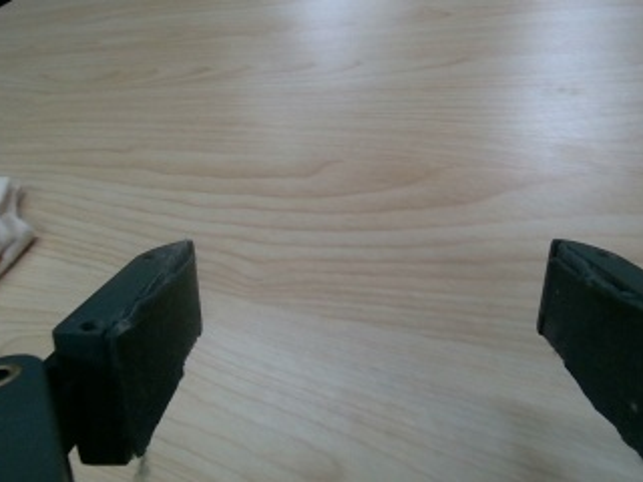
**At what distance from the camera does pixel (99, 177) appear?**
about 25.8 cm

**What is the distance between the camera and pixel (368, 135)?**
about 22.4 cm

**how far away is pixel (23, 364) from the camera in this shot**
about 6.4 cm

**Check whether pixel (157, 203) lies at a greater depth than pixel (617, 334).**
yes

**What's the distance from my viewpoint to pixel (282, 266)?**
about 17.9 cm

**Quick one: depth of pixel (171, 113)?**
about 29.0 cm

